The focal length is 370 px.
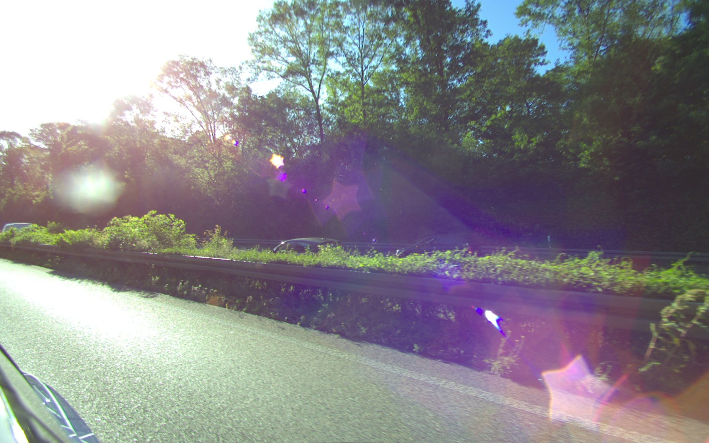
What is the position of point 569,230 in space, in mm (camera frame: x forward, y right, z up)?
(18256, 10931, -470)

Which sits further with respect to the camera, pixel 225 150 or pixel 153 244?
pixel 225 150

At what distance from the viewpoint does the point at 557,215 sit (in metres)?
18.6

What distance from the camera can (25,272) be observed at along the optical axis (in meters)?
12.4

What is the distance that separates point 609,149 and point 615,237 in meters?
3.97

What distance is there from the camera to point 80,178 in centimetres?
5363

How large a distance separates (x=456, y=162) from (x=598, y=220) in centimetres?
810

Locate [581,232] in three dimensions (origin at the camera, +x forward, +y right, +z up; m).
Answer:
(17.94, 11.34, -0.60)

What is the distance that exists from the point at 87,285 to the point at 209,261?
3.82 metres

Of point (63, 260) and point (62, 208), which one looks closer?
point (63, 260)

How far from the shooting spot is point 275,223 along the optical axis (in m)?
32.4

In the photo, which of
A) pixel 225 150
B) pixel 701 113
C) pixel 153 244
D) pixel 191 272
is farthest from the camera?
pixel 225 150

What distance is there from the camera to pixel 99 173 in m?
55.0

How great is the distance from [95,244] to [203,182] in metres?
38.6

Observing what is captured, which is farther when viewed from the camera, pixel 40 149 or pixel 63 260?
pixel 40 149

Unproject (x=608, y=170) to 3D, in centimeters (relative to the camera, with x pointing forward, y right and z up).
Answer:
(1661, 1171, 217)

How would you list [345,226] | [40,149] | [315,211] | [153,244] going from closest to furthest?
[153,244] → [345,226] → [315,211] → [40,149]

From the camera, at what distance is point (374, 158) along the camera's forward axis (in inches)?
994

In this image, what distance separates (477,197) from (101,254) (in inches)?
718

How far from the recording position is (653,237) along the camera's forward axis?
1626cm

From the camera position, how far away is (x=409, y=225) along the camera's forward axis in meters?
24.0

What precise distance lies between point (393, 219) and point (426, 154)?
483cm

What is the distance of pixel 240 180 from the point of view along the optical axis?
34372mm
